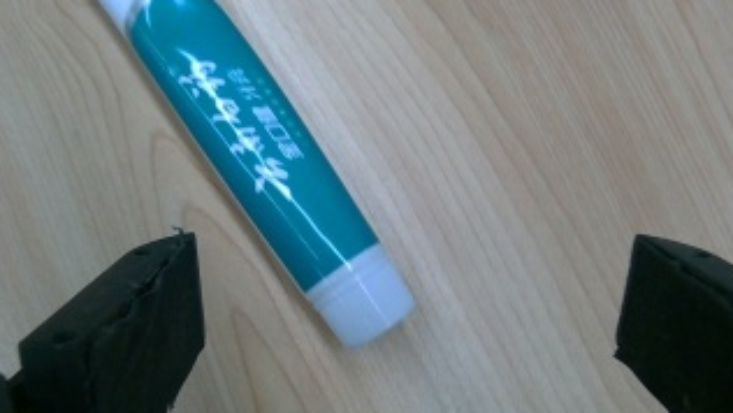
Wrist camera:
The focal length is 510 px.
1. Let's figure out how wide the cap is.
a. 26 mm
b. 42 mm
a
